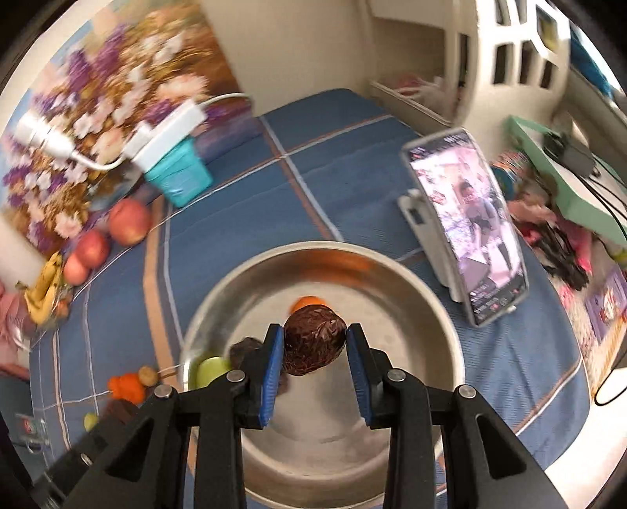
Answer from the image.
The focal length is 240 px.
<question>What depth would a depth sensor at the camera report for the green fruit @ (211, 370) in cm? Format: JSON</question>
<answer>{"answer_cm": 17.4}</answer>
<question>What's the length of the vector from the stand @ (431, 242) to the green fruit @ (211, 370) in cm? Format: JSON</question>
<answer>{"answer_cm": 22.5}</answer>
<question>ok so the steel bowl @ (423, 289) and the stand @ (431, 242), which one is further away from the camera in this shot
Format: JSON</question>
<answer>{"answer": "stand"}</answer>
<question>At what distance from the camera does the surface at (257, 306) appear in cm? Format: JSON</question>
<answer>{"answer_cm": 21.7}</answer>
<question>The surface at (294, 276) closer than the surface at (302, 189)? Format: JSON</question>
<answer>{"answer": true}</answer>
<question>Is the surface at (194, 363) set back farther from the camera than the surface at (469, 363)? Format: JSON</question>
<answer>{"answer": true}</answer>
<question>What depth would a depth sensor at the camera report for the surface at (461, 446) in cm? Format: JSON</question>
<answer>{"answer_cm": 4.5}</answer>
